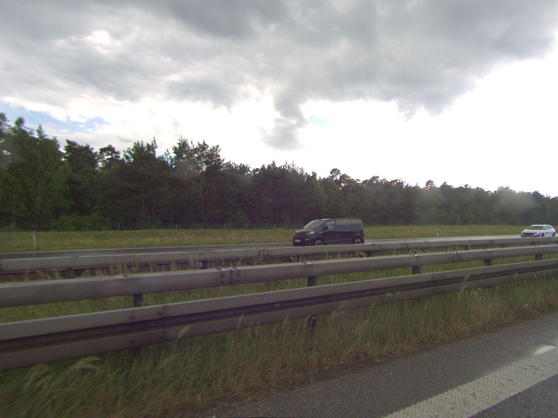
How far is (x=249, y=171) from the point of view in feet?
201

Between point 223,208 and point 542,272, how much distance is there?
49394 mm

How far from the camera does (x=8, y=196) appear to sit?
3791 cm

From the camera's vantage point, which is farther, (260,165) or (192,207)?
(260,165)

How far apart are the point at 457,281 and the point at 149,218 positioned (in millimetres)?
45444

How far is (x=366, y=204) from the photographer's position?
220ft

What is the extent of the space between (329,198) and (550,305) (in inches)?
2304

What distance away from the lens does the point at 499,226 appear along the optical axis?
73530mm

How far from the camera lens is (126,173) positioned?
47.2 metres

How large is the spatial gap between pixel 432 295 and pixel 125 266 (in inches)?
186

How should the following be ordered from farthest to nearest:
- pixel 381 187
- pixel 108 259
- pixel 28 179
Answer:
pixel 381 187 > pixel 28 179 > pixel 108 259

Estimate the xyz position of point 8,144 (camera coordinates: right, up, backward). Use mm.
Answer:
(-33229, 7579, -40760)

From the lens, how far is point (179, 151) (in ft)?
161

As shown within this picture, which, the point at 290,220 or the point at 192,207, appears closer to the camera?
the point at 192,207

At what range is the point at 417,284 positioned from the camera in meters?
4.79

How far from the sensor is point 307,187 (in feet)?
194

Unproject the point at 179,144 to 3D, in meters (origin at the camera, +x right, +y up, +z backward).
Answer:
(-14.59, 9.15, -49.86)

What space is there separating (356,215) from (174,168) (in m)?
35.6

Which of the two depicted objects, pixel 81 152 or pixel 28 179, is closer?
pixel 28 179

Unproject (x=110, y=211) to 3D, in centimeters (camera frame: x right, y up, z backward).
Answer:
(-2251, -30, -4472)

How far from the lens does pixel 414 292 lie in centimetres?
474

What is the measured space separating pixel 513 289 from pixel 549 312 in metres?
0.60

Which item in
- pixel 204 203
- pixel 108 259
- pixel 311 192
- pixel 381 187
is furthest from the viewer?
pixel 381 187
